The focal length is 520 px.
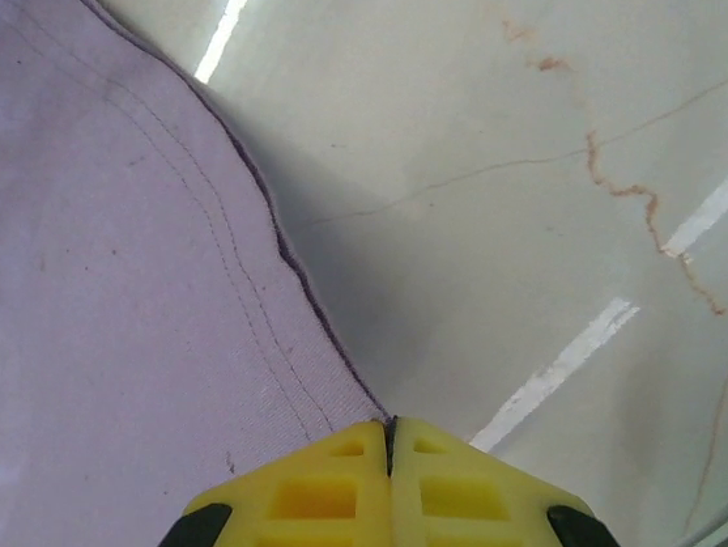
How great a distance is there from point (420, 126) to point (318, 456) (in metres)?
0.086

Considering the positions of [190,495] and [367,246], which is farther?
[190,495]

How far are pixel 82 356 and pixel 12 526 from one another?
0.304ft

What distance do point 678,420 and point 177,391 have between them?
0.477 feet

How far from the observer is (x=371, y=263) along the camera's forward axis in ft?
0.473

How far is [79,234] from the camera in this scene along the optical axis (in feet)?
0.531

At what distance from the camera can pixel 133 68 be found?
0.140m

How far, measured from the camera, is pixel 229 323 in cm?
14.8

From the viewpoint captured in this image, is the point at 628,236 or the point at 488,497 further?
the point at 628,236

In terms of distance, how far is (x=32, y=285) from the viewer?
0.569ft

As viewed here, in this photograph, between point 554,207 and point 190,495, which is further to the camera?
point 190,495

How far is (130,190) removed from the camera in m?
0.151

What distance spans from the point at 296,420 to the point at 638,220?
103 mm

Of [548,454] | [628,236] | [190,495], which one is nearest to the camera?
[628,236]

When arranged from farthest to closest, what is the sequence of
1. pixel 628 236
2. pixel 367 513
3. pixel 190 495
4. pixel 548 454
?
pixel 190 495
pixel 548 454
pixel 628 236
pixel 367 513

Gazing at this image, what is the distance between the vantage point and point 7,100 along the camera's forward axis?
157 millimetres

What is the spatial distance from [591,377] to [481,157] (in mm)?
66

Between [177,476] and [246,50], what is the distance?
134mm

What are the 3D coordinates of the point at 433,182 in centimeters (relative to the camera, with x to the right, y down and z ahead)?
(1.8, -2.4, 13.3)

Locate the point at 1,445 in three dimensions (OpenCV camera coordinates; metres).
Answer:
(-0.138, 0.065, 0.200)

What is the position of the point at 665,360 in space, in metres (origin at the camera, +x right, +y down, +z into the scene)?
(0.079, 0.023, 0.130)

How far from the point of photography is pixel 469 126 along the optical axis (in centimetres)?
12.6

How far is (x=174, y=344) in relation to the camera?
0.522ft
